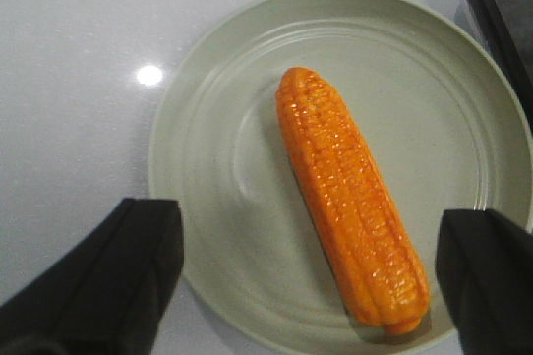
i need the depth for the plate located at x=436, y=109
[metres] 0.283
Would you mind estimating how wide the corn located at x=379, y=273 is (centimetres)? 3.7
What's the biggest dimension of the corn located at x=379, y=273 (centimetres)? 13.6
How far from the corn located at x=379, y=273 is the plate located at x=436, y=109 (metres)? 0.112
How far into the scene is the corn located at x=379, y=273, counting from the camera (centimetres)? 21.0
